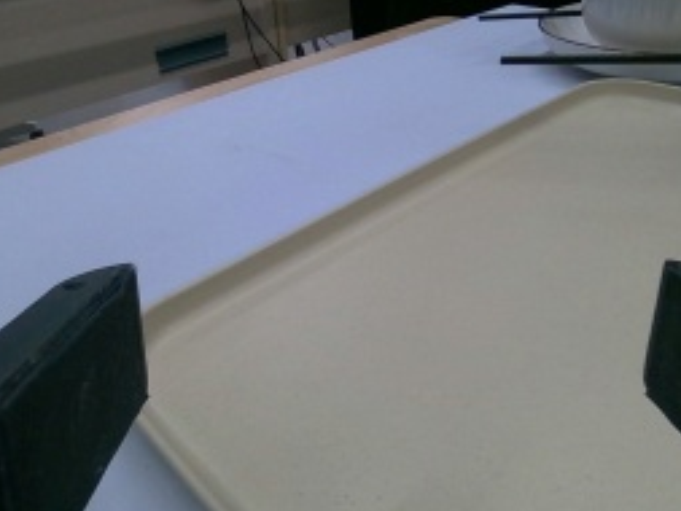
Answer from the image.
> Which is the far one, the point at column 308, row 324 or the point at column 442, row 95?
The point at column 442, row 95.
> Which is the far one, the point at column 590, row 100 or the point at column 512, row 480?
The point at column 590, row 100.
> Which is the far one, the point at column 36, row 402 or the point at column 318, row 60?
The point at column 318, row 60.
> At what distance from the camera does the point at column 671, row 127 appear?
35.2 centimeters.
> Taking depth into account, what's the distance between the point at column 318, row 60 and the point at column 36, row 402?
57.0 centimeters.
